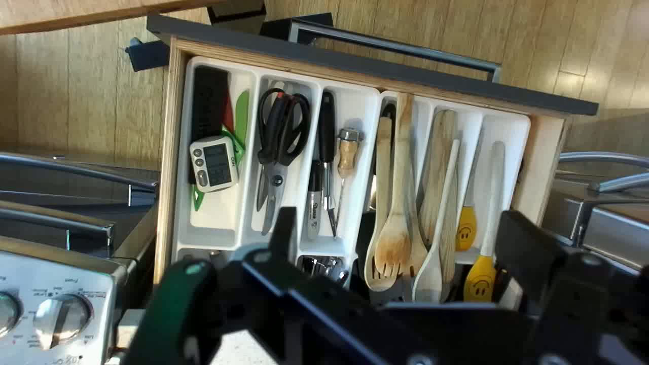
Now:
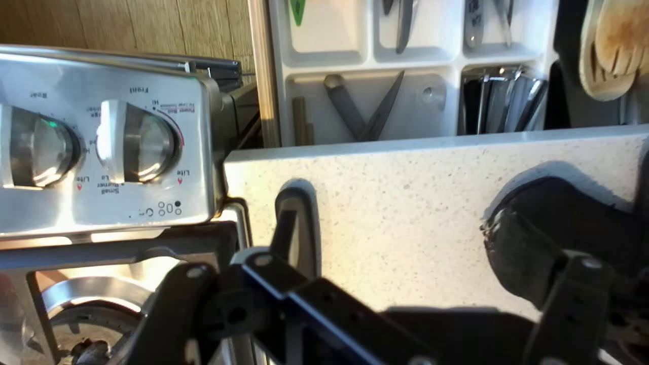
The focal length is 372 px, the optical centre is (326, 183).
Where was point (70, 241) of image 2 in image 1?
out of view
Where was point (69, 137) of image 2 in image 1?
[16, 307]
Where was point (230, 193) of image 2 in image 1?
[118, 345]
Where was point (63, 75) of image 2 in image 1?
[20, 266]
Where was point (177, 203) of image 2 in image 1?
[80, 356]
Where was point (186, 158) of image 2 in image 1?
[93, 327]
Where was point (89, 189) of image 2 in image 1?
[20, 344]
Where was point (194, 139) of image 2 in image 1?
[101, 315]
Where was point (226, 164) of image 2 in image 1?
[120, 327]
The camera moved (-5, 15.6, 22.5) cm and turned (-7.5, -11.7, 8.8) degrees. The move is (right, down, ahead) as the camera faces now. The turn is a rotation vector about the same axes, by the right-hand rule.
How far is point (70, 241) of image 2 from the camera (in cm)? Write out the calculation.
In image 1: out of view, so can't triangulate
Depth ≈ 27.2 cm
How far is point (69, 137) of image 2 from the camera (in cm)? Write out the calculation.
In image 1: (16, 307)
Lens distortion: small
With the camera's turn undone = (16, 307) rotated by (7.5, 11.7, -8.8) degrees = (150, 276)
Disparity in y = 276 - 137 = 139 px
Pixels from centre = 276 - 183 = 93 px
Depth = (focal length * move down - pixels from centre * move ahead) / disparity = (372 * 15.6 - 93 * 22.5) / 139 = (5803.2 - 2092.5) / 139 = 3710.7 / 139 = 26.7 cm
